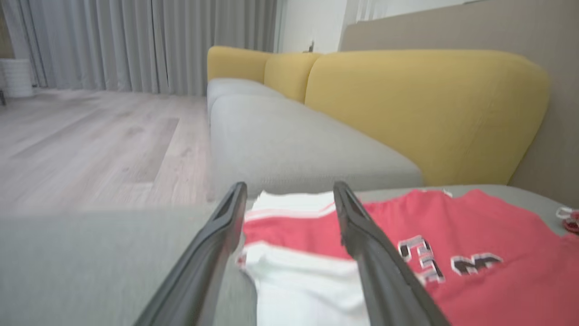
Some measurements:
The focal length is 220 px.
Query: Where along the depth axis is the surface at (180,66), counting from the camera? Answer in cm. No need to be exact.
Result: 299 cm
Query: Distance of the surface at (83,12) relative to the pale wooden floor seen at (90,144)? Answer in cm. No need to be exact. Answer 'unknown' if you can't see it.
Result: 242 cm
